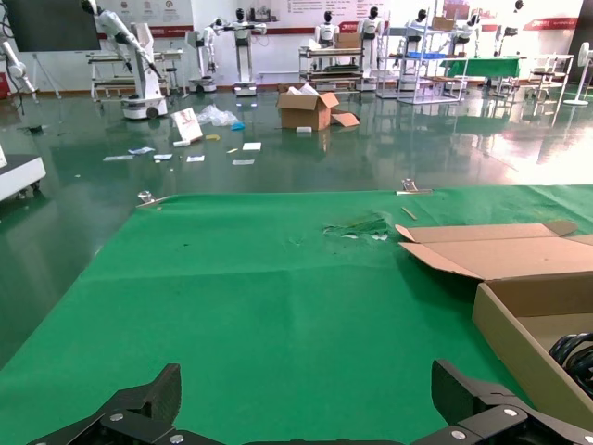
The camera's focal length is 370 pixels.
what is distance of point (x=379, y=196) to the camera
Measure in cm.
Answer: 81.7 cm
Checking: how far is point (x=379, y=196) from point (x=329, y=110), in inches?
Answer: 138.7 in
